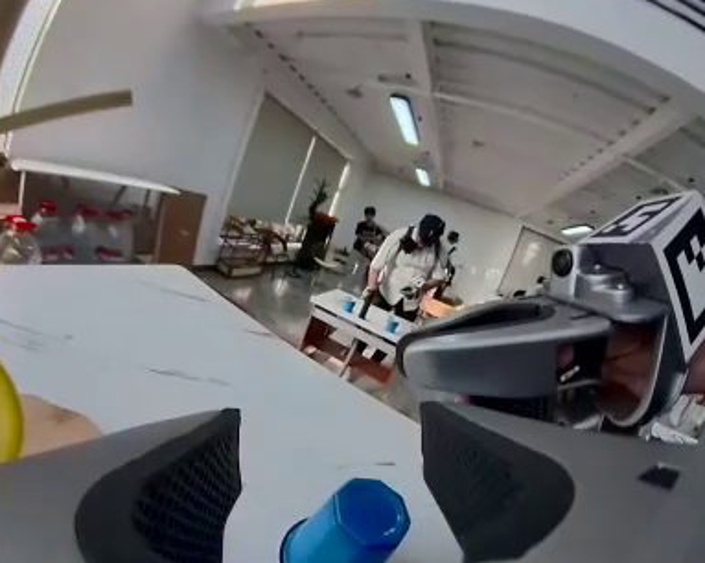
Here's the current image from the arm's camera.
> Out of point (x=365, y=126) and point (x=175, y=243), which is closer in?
point (x=175, y=243)
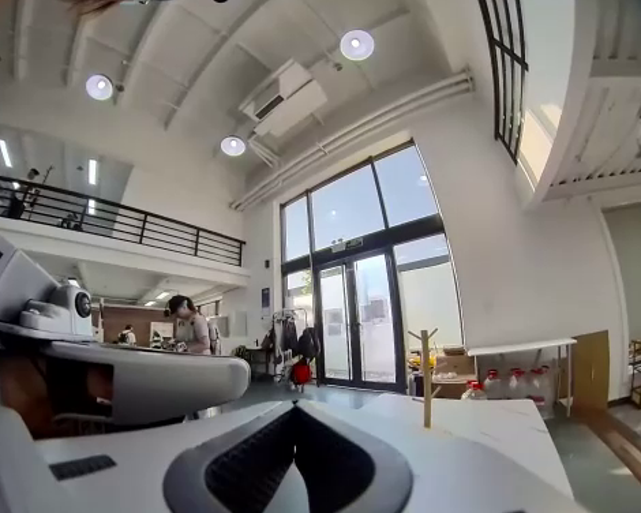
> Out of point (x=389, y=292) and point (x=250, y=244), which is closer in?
point (x=389, y=292)
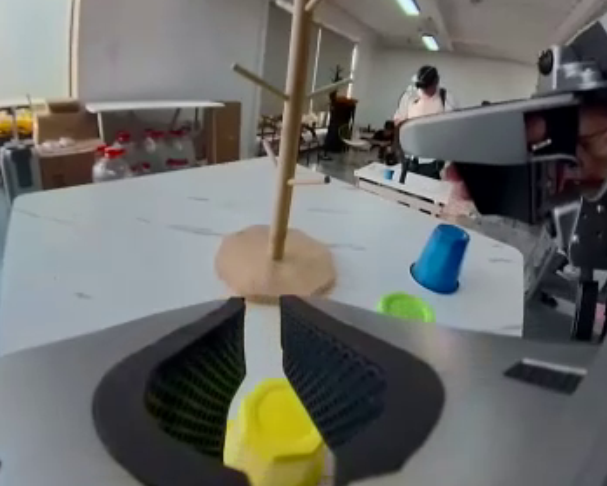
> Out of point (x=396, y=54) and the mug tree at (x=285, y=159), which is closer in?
the mug tree at (x=285, y=159)
